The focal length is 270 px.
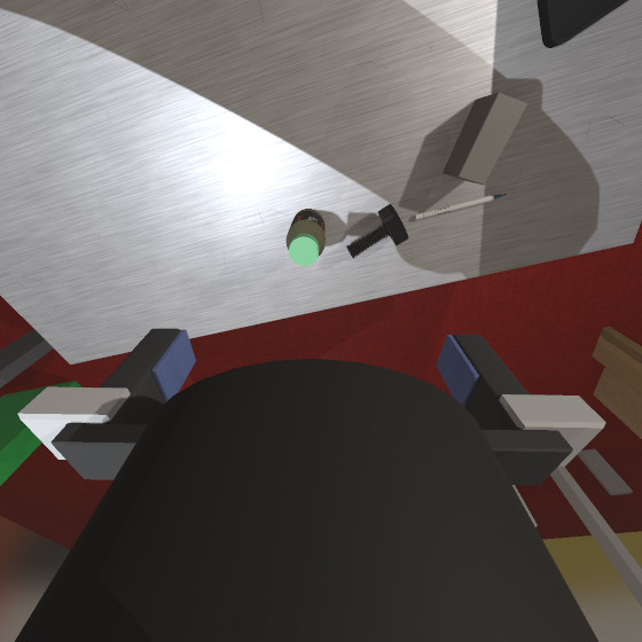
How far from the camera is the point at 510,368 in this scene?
175.6 centimetres

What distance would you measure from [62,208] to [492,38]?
52.3 cm

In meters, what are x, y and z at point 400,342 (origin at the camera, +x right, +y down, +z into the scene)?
(0.488, 0.130, 1.645)

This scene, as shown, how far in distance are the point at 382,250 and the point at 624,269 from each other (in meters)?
1.793

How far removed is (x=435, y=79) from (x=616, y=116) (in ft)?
0.675

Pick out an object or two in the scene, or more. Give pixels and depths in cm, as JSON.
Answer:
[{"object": "bolt", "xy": [389, 227], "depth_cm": 31.4}, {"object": "bottle", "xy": [306, 237], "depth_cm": 26.1}, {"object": "pen", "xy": [456, 206], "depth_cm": 33.7}, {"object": "block", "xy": [484, 136], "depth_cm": 26.5}]

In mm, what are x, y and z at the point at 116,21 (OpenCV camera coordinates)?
(-195, -285, 256)

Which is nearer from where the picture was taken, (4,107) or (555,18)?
(555,18)

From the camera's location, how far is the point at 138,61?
0.889 ft

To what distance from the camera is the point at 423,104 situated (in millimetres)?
288

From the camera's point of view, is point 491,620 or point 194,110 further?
point 194,110

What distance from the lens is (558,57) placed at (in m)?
0.267

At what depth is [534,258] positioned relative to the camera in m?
0.379

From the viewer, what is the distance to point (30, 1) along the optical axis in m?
0.249

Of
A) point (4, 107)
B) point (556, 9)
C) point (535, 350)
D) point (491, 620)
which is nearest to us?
point (491, 620)

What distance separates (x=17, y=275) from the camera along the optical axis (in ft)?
1.309

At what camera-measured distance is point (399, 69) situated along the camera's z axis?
0.895 feet

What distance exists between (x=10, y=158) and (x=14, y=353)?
1.605 meters
